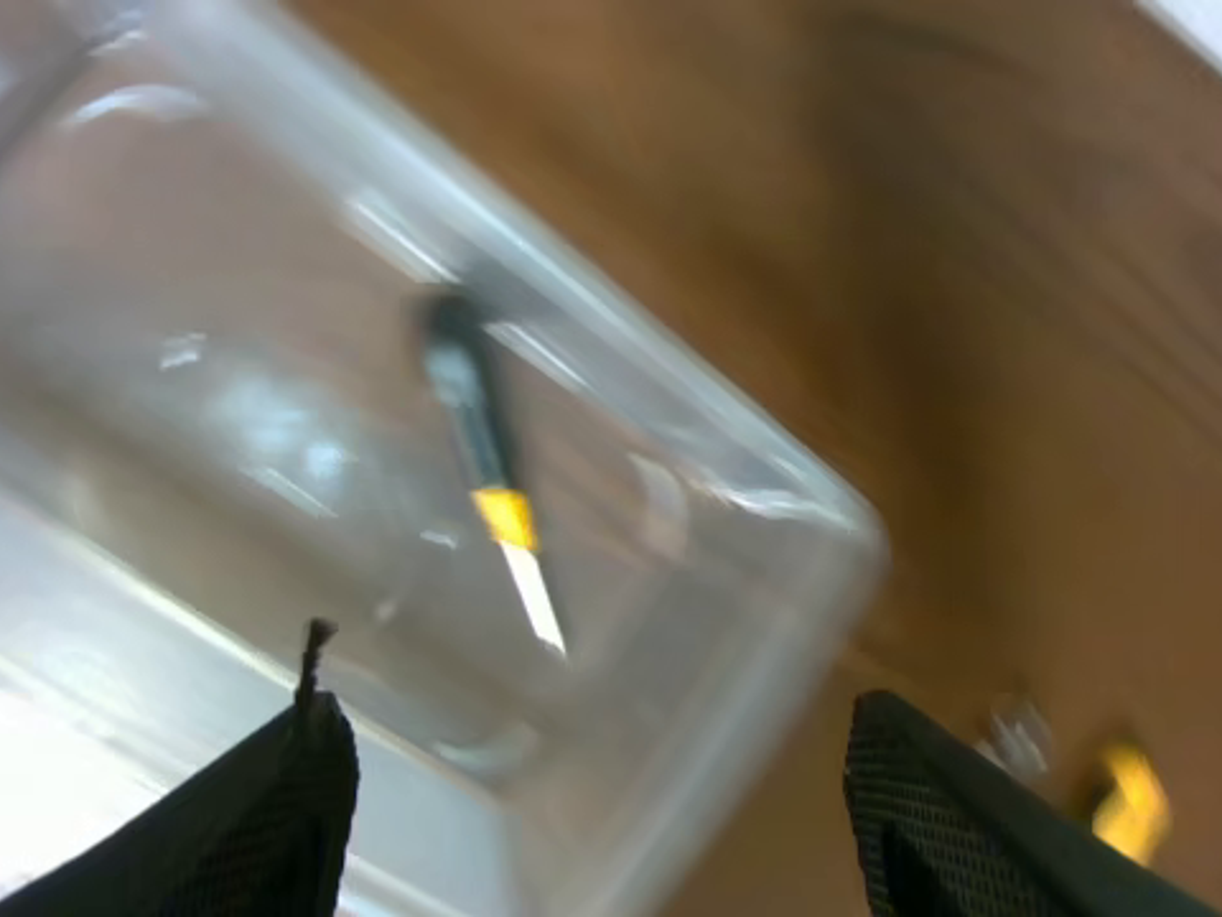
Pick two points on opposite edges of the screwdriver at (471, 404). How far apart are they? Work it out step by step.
Actual span ~ 13.1 cm
Edges: (443, 291), (522, 605)
Span in the image = sqrt((522 - 443)**2 + (605 - 291)**2) = 324 px
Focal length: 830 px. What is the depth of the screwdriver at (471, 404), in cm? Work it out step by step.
Depth = focal length * actual span / span in the image = 830 * 13.1 / 324 = 33.6 cm
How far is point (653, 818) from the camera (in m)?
0.358
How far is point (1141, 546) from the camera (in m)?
0.407
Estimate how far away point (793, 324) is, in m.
0.361
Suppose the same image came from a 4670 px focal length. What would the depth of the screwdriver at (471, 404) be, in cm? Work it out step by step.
Depth = focal length * actual span / span in the image = 4670 * 13.1 / 324 = 188.8 cm
